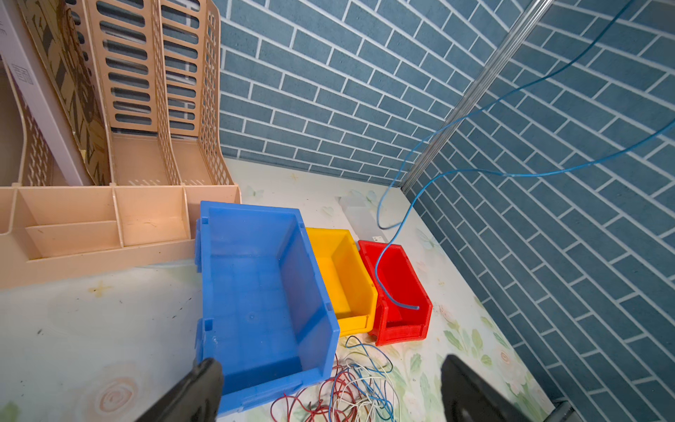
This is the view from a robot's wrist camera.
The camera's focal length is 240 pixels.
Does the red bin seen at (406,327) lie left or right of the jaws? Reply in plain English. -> To bring the tool in line with the red bin seen at (406,327), nudge it right.
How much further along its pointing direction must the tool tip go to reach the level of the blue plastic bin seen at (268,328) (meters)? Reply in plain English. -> Along the gripper's pointing direction, the blue plastic bin seen at (268,328) lies ahead of the fingertips by 0.166 m.
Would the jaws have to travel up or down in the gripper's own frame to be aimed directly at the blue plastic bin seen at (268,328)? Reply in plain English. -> For pointing at the blue plastic bin seen at (268,328), the required vertical shift in the end effector's frame is down.
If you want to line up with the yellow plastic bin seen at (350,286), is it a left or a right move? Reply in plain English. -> Aligning the TCP with the yellow plastic bin seen at (350,286) requires a shift to the right.
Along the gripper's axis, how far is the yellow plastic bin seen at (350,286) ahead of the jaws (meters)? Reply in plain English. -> In the gripper's forward direction, the gap from the tips to the yellow plastic bin seen at (350,286) measures 0.295 m.
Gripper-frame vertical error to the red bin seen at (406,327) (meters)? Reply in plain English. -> The gripper's vertical error to the red bin seen at (406,327), expressed in its own frame, is 0.260 m down.
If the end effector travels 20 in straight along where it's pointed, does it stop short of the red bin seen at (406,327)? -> nope
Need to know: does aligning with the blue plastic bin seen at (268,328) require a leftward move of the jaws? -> yep
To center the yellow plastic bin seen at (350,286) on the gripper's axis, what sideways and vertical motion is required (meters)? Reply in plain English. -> To center the yellow plastic bin seen at (350,286) on the tool axis, the gripper moves 0.039 m to the right and 0.215 m down.
